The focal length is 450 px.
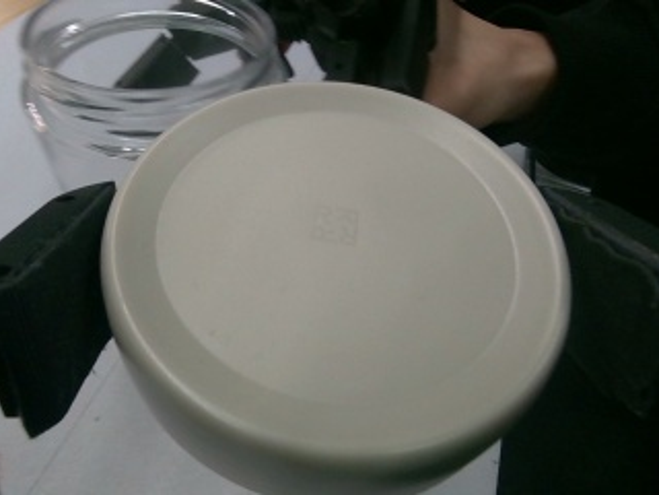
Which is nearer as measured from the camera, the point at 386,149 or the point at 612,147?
the point at 386,149

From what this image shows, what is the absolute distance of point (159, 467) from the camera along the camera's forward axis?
0.677ft

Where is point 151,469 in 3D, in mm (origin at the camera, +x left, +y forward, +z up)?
(85, 205, -105)

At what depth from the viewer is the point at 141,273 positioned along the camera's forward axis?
0.232ft

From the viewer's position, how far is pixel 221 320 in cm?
6.9

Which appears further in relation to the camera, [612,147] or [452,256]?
[612,147]

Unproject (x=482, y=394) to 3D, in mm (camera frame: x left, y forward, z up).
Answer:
(-22, 66, -21)

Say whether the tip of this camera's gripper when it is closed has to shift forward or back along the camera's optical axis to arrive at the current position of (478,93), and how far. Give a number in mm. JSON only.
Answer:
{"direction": "forward", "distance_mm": 93}

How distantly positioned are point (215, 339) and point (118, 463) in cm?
18.3

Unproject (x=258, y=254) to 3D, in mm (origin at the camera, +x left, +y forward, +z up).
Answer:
(12, 76, -1)

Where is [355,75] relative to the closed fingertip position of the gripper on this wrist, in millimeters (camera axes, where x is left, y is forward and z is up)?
(-12, 55, 58)

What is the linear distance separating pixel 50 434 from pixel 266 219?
0.20 meters

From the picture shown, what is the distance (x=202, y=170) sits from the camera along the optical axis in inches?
3.30

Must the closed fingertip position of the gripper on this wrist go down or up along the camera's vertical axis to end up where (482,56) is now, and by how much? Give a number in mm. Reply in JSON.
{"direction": "up", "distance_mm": 77}

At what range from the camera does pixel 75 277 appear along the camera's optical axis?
2.85 inches

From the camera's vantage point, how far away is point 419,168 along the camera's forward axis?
90mm

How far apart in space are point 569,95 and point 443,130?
0.18m

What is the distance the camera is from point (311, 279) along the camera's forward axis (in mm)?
75

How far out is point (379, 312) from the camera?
0.07 m

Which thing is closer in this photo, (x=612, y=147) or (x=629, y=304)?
(x=629, y=304)

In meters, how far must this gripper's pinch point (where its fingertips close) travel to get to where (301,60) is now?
0.37

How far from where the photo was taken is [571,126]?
24.7cm

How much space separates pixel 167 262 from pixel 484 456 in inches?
8.38

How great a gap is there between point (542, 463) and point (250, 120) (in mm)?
224

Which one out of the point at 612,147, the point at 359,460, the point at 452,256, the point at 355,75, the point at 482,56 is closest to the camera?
the point at 359,460

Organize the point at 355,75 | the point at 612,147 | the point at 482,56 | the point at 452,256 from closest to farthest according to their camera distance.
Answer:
the point at 452,256, the point at 355,75, the point at 482,56, the point at 612,147
